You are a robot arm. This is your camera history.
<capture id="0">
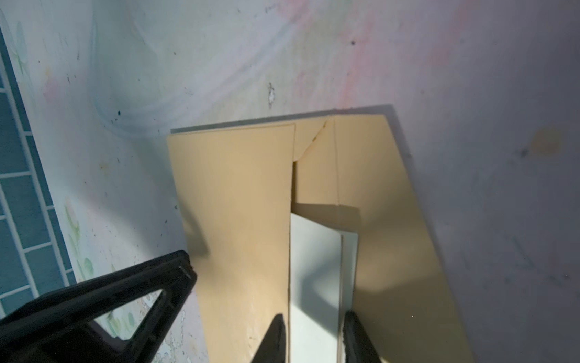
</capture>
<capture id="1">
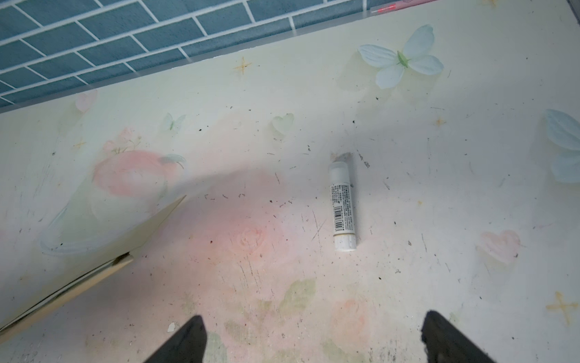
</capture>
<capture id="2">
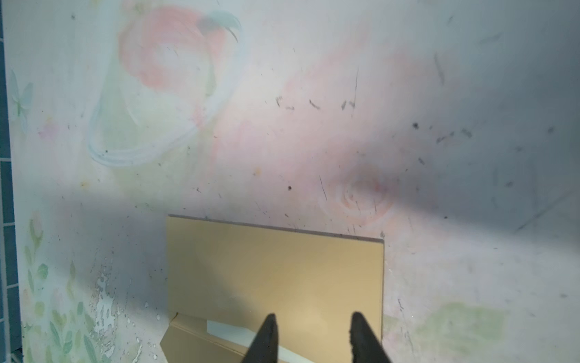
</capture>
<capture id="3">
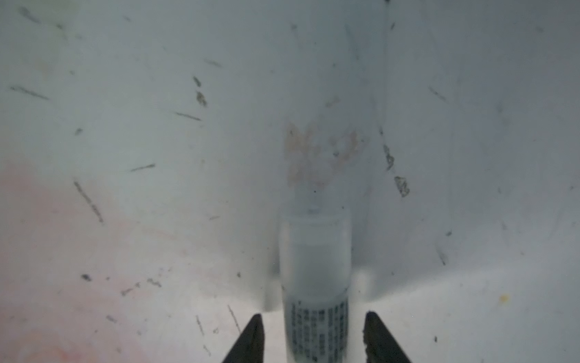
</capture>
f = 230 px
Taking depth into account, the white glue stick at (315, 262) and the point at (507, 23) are ten centimetres apart.
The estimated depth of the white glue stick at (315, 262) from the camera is seven centimetres.
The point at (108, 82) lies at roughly nine centimetres from the camera.
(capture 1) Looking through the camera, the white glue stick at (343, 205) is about twenty-six centimetres away.
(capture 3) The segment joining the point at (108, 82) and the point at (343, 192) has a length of nine centimetres.
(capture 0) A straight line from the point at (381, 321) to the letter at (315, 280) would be three centimetres long.
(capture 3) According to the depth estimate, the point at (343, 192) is nine centimetres from the camera.
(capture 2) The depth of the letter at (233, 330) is twenty-one centimetres.
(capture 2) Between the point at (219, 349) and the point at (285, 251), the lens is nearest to the point at (285, 251).
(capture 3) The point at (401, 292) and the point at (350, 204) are five centimetres apart.
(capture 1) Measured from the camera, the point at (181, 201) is thirty-six centimetres away.
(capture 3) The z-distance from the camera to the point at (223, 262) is ten centimetres.
